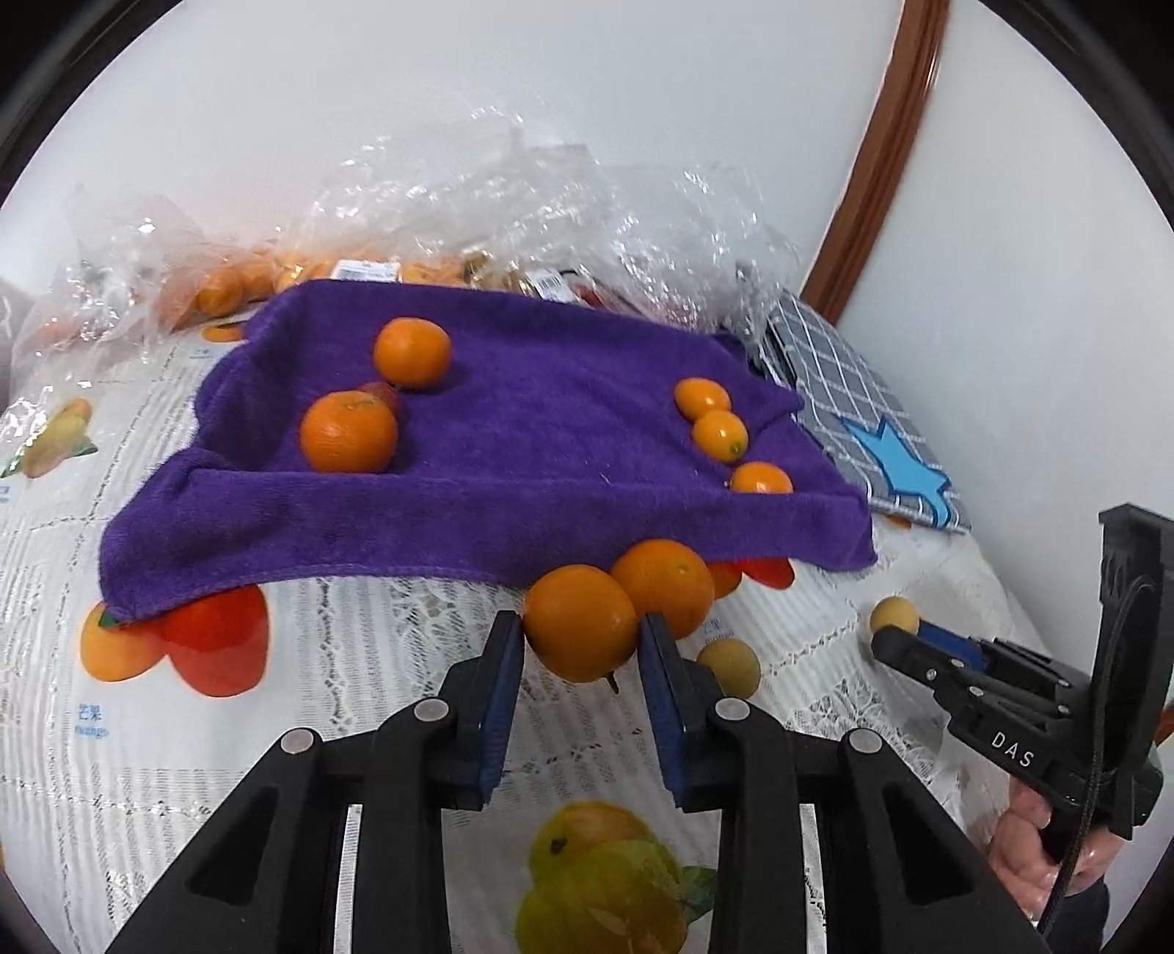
1. Is the larger orange at (x=580, y=627) too wide for a parallel gripper with a 0.04 metres stroke? Reply YES or NO.
NO.
2. what move in the camera's directions, left/right, up/down and forward/back, gets the larger orange at (x=580, y=627) to where the purple terry towel at (x=552, y=448) is? Report lengths in m. Use signs: + is left and down and forward.
(+0.015, -0.061, +0.121)
